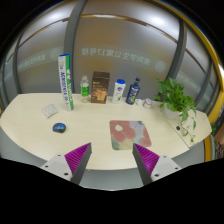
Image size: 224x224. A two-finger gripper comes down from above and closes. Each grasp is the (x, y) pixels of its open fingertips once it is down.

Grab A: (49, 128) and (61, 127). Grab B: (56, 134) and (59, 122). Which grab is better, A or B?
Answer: B

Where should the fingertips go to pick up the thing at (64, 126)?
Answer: [[53, 134], [57, 122]]

